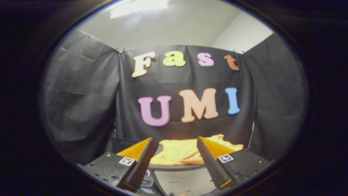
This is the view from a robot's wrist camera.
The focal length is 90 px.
> Given the spot at 140,101 and the spot at 200,37, return the one farther from the camera. Reply in plain English.
Between the spot at 200,37 and the spot at 140,101, the one that lies farther from the camera is the spot at 200,37.
> the depth at the spot at 141,74 in cm? A rough figure will do. Reply in plain English.
From the viewpoint of this photo, the spot at 141,74 is 75 centimeters away.
> The spot at 206,52 closer than 200 centimeters to the lens?
yes
